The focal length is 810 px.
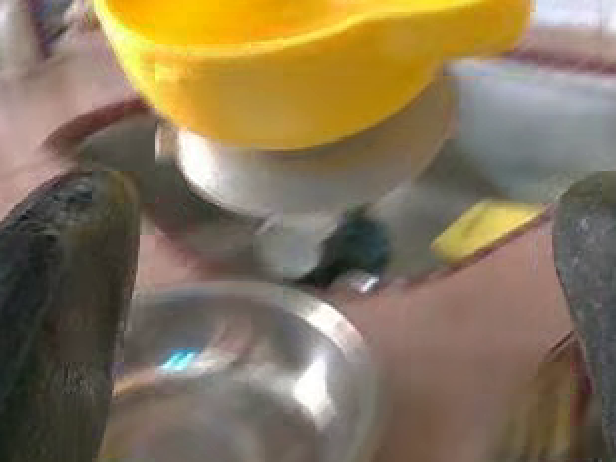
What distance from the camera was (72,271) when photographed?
0.245 feet

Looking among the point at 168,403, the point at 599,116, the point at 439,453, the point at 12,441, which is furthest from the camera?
the point at 599,116

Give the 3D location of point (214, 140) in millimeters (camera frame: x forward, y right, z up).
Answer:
(231, -27, 27)

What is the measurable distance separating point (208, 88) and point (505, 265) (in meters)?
0.18

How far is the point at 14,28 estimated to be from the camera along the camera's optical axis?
821 millimetres

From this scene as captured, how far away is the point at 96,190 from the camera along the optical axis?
91 millimetres

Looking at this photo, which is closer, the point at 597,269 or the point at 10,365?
the point at 10,365

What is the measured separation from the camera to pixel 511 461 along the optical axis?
0.802 feet

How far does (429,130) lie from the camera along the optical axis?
0.26 metres

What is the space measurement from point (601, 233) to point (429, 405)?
7.70 inches

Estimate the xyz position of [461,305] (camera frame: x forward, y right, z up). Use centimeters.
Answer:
(32.3, 6.0, -2.9)

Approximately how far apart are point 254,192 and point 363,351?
6.3 cm

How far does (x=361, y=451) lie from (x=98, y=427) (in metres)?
0.15

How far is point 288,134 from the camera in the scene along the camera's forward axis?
220mm

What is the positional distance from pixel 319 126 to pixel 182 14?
0.07 m

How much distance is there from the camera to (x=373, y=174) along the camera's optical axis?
0.834ft

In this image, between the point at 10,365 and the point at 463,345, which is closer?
the point at 10,365

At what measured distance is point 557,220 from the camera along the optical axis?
9.9cm

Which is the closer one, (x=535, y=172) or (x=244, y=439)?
(x=244, y=439)

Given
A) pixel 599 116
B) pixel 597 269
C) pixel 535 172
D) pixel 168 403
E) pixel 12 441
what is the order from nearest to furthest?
1. pixel 12 441
2. pixel 597 269
3. pixel 168 403
4. pixel 599 116
5. pixel 535 172

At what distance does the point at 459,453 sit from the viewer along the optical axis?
0.25 m

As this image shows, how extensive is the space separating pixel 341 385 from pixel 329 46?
11.3cm

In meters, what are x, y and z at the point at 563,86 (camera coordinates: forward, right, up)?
(0.566, 0.180, 0.103)
